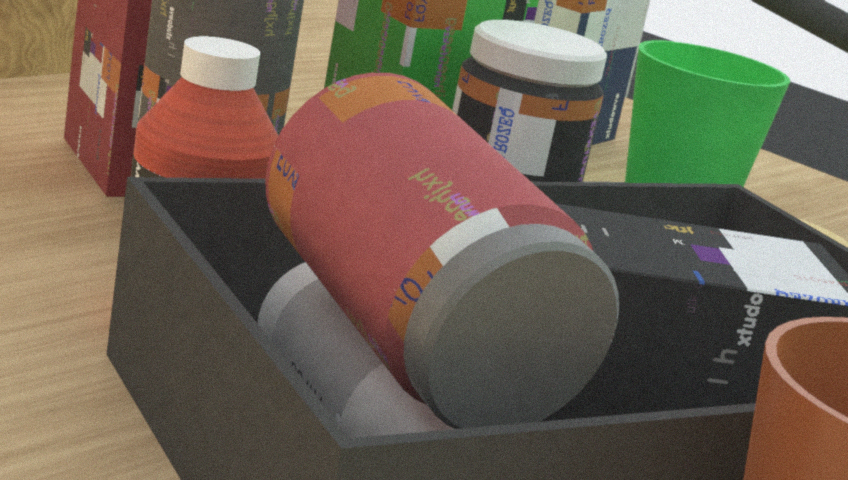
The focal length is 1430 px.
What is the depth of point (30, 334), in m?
0.57
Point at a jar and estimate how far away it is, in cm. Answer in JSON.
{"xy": [441, 253], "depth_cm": 42.3}
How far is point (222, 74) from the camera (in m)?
0.56
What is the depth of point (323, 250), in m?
0.47
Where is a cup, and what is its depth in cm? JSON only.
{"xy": [699, 114], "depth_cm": 79.7}
